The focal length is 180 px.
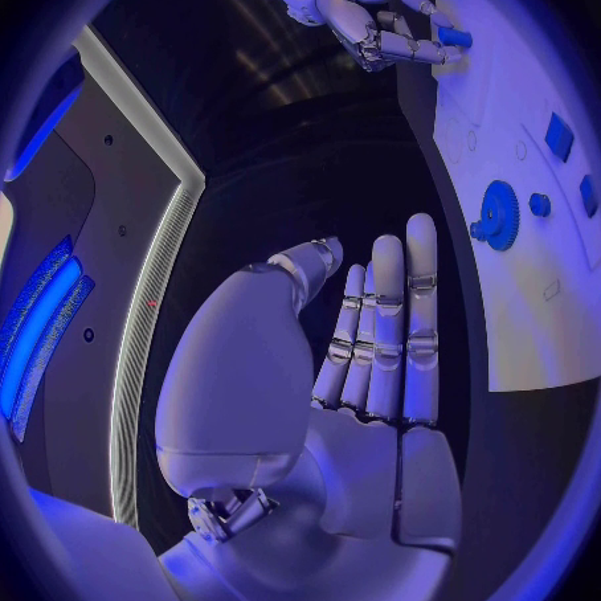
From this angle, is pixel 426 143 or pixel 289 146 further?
pixel 289 146

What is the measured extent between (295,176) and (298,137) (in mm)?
397

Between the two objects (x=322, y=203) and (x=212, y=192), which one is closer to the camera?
(x=322, y=203)

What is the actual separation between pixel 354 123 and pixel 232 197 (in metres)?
1.015

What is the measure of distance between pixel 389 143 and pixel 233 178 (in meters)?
1.231

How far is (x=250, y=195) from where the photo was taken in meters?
1.183

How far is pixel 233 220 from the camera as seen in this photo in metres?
1.176

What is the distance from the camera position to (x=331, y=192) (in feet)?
3.029

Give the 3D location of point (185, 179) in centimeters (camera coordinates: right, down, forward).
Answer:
(-122.8, -104.6, 154.0)

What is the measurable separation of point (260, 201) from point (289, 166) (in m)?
0.290

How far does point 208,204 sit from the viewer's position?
1.405 m

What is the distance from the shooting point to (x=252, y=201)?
1.158 m

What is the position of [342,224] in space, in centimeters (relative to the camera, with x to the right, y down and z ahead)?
(20.6, -30.2, 84.7)

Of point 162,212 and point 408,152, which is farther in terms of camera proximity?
point 162,212

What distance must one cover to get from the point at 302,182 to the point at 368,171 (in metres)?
0.401

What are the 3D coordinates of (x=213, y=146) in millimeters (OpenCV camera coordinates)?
(-929, -1329, 1535)

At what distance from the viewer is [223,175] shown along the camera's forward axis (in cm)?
146.8

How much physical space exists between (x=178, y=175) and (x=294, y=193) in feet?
4.690

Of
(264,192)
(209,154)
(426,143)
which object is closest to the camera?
(426,143)

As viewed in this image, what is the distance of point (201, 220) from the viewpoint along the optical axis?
53.85 inches

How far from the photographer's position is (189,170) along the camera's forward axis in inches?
62.29

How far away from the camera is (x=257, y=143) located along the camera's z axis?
4.544 feet

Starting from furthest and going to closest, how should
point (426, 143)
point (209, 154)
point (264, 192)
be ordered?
point (209, 154)
point (264, 192)
point (426, 143)
